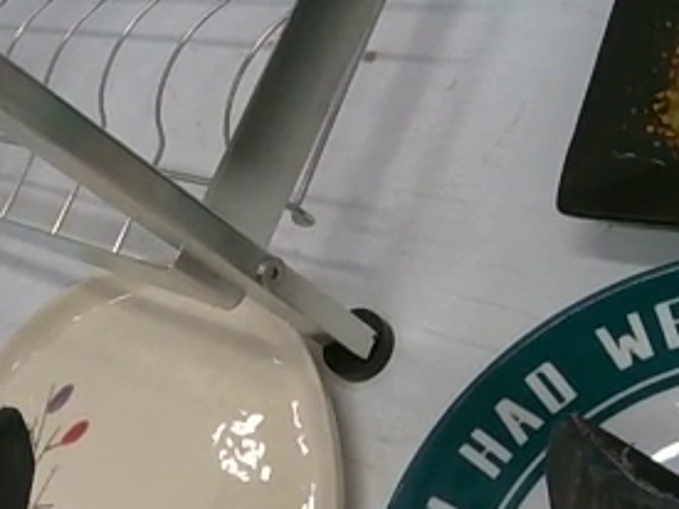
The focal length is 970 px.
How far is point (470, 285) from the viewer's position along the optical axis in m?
0.306

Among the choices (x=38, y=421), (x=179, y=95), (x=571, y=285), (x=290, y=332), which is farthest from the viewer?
(x=179, y=95)

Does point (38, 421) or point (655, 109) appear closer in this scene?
point (655, 109)

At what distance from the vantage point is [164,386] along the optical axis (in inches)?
13.93

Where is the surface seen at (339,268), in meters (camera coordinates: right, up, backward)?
(0.000, -0.005, -0.338)

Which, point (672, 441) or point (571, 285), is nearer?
point (672, 441)

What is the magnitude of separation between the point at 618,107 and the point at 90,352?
0.224m

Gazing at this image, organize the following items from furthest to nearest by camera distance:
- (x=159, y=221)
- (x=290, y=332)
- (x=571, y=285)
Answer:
1. (x=290, y=332)
2. (x=571, y=285)
3. (x=159, y=221)

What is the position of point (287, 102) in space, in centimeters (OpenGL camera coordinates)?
(-1.5, 4.4, -28.9)

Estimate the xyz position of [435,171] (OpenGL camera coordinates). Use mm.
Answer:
(33, 28, -333)

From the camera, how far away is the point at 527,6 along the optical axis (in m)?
0.344

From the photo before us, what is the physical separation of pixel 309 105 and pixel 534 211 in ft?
0.253

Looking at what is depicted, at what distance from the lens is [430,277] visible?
1.033 ft

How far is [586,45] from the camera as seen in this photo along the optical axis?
0.322 m

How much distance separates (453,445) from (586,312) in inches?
1.99

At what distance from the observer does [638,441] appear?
0.248 m

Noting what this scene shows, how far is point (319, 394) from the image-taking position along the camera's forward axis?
30.6 centimetres

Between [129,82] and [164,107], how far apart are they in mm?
34

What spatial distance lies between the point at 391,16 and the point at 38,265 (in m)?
0.192

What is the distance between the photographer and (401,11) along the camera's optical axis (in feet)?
1.236

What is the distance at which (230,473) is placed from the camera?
31.9 cm

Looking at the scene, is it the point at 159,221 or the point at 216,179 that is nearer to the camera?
the point at 159,221

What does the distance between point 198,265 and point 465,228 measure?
92 millimetres
